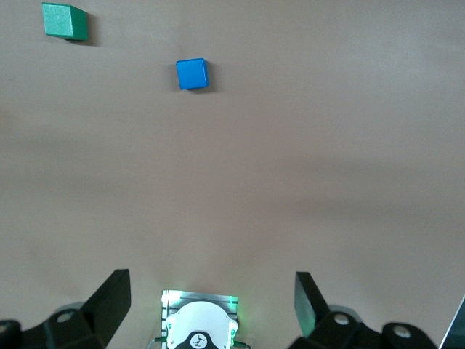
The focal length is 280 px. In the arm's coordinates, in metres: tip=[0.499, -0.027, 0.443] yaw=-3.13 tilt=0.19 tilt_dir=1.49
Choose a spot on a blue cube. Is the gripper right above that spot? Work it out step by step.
Blue cube: at (192, 75)
Spot straight below the gripper: (230, 140)
Error right in the image ~ -0.067 m
Error up in the image ~ 0.128 m
Image right, in the arm's axes = (cos(yaw), sin(yaw)) = (cos(-3.13), sin(-3.13)) = (-1.000, -0.012)
Image up, in the arm's axes = (-sin(yaw), cos(yaw)) = (0.012, -1.000)
Move = error right * image right + error up * image up = -0.067 * (-1.000, -0.012) + 0.128 * (0.012, -1.000) = (0.069, -0.127) m
Target = tip + move = (0.499, -0.027) + (0.069, -0.127) = (0.568, -0.154) m
Distance to move = sqrt(0.069**2 + (-0.127)**2) = 0.145 m
Lined up (within 0.02 m)? 0.145 >= 0.02, so no
